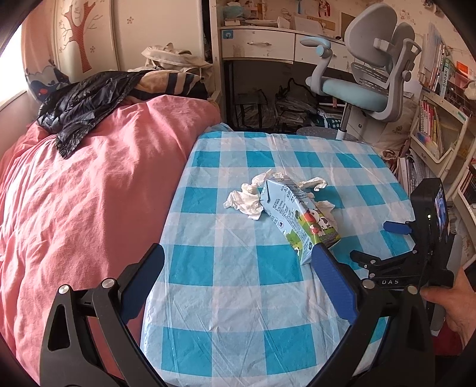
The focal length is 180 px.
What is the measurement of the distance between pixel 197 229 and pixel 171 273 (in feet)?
0.246

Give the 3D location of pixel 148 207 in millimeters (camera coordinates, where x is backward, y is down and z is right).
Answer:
(-271, 23, -143)

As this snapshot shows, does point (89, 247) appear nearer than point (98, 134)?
Yes

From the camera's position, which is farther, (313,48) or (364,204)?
(313,48)

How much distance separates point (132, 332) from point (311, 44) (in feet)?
3.101

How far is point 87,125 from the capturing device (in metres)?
0.366

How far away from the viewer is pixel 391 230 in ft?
0.757

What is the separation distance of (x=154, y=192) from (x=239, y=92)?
1.481 m

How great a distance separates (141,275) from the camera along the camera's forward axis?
0.079m

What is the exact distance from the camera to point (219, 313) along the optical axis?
0.574 ft

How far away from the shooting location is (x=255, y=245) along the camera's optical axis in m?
0.241

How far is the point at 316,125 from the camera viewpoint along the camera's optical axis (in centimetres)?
134.8

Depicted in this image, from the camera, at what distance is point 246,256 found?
0.750 ft

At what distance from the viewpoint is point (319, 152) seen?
1.312 feet

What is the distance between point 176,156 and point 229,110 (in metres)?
0.997

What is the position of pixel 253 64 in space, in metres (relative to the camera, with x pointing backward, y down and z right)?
(-1.268, -1.087, 0.141)
